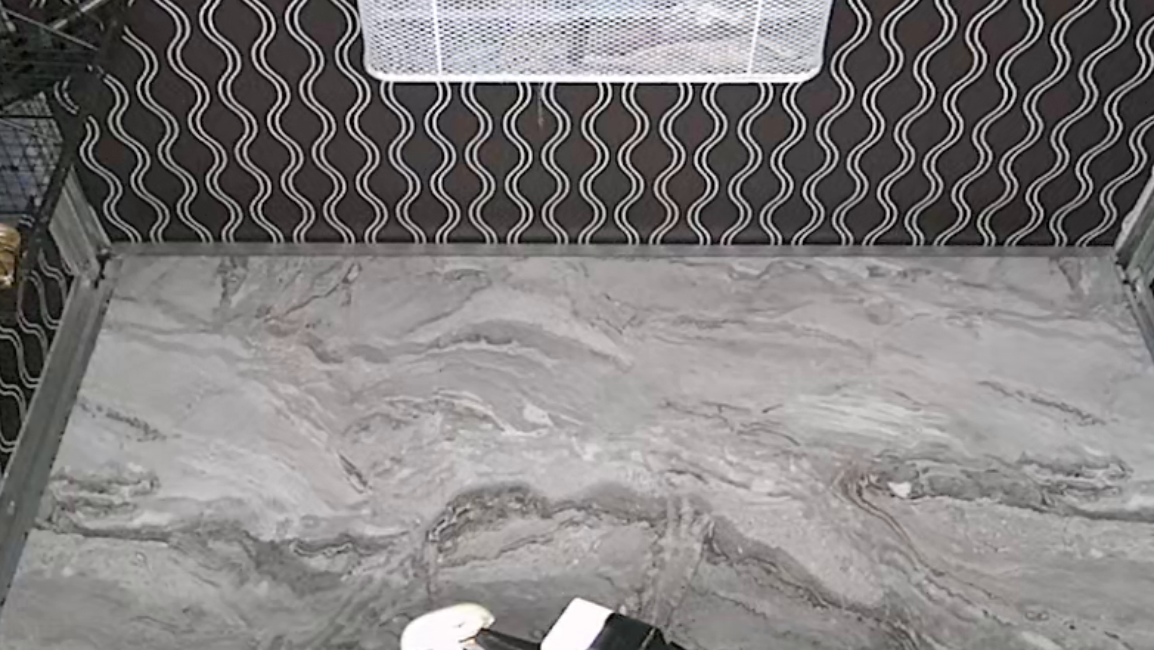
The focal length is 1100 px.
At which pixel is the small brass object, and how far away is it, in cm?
(0, 241), 83.4 cm
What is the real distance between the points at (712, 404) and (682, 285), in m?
0.162
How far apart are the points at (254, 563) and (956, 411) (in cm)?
69.2
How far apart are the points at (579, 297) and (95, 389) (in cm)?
50.6
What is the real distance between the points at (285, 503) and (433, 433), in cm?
15.4
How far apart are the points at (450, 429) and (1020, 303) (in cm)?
62.7
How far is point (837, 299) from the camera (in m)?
1.190
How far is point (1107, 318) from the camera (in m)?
1.172
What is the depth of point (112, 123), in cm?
114.5
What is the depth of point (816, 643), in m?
0.940
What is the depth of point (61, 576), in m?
0.985
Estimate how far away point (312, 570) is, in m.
0.985
